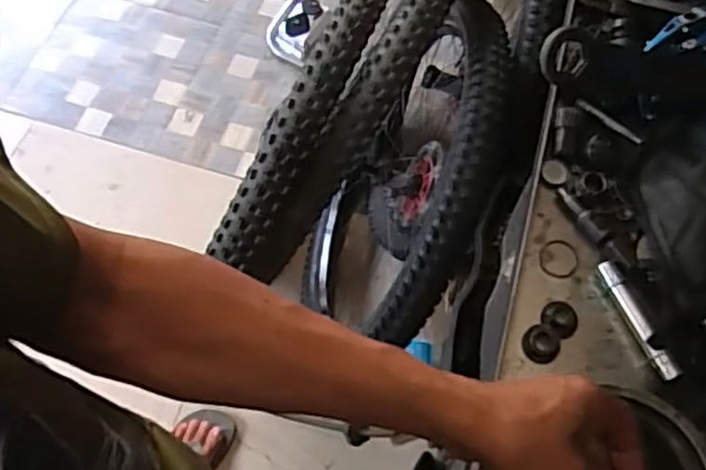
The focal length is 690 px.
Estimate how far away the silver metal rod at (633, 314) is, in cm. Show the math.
Opposite edges: (600, 261), (674, 381)
Real size ~ 12.0 cm
Size in pixels = sqrt((674 - 600)**2 + (381 - 261)**2) = 141 px
Distance = focal length * real size / size in pixels = 690 * 12.0 / 141 = 58.7 cm
